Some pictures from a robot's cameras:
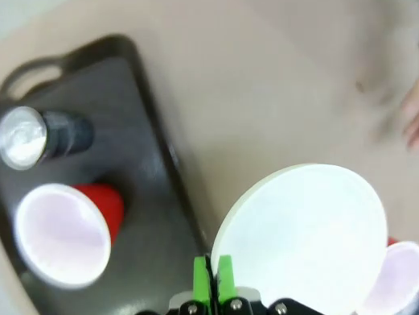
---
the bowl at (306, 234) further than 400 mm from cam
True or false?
false
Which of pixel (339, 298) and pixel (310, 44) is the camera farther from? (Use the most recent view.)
pixel (310, 44)
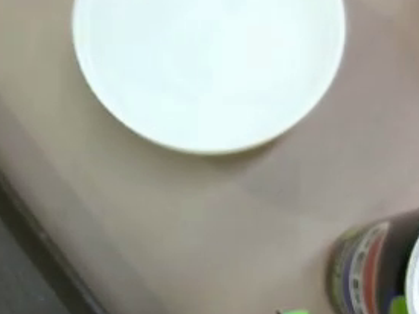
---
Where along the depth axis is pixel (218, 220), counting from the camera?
251 mm
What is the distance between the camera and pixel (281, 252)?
251 mm
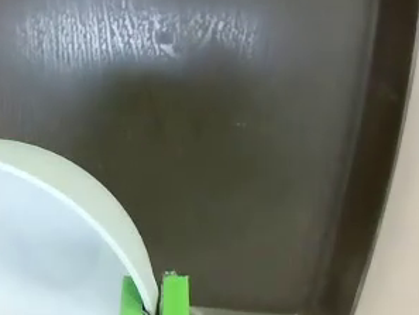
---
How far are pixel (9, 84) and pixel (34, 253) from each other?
161 mm
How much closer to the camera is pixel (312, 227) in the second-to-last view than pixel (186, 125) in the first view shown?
66 mm
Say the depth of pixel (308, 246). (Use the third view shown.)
330 mm
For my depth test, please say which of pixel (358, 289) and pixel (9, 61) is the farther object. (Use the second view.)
pixel (9, 61)
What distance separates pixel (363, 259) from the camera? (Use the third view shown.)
307 mm
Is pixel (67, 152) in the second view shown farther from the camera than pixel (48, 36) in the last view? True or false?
false
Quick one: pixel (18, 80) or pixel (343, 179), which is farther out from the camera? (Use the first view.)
pixel (18, 80)
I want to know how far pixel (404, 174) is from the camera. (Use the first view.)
359 mm
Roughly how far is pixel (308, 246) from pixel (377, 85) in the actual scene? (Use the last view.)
112 mm
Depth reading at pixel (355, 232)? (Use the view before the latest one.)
234 mm
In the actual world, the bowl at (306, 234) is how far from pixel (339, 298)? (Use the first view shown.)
54 mm
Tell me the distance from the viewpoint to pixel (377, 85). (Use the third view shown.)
295 mm
